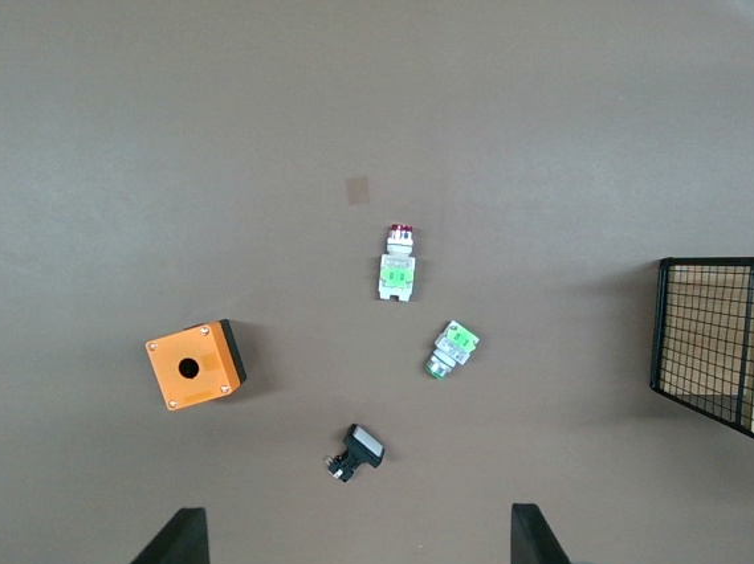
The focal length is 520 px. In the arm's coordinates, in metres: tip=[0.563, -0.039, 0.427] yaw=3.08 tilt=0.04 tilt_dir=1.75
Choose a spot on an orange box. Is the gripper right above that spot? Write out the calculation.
Orange box: pixel (198, 364)
Where the gripper would land: (382, 328)
Gap right in the picture ≈ -0.195 m
Gap up in the picture ≈ -0.027 m
Picture right, in the arm's axes = (cos(yaw), sin(yaw)) = (cos(3.08), sin(3.08)) = (-0.998, 0.062)
Picture up, in the arm's axes = (-sin(yaw), cos(yaw)) = (-0.062, -0.998)
Move = gap right · picture right + gap up · picture up = -0.195 · (-0.998, 0.062) + (-0.027) · (-0.062, -0.998) = (0.196, 0.015) m
Goal = tip + move = (0.563, -0.039) + (0.196, 0.015) = (0.759, -0.024) m
Distance to move = √(0.196² + 0.015²) = 0.197 m
Lined up (within 0.02 m)? 0.197 ≥ 0.02, so no
